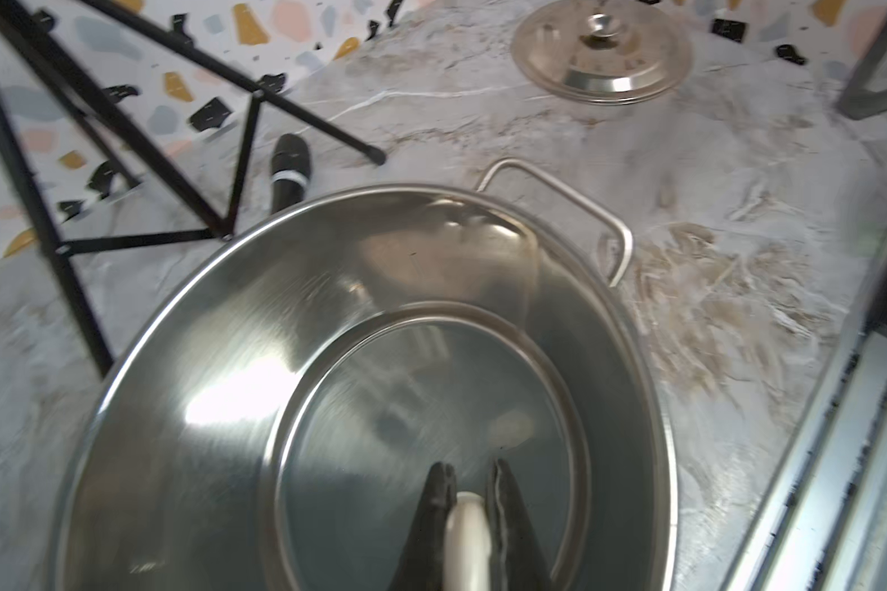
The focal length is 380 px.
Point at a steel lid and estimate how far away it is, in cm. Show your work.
Location: (598, 48)
Endpoints: (511, 49), (691, 49)
Apparent span = 691 - 511 = 180 px
Real span: about 26.6 cm
Distance = focal length * real span / apparent span = 380 * 26.6 / 180 = 56.2 cm
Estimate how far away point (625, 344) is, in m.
0.179
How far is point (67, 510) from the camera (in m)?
0.157
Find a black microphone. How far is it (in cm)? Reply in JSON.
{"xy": [290, 162], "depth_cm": 43.2}
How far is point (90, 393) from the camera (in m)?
0.348
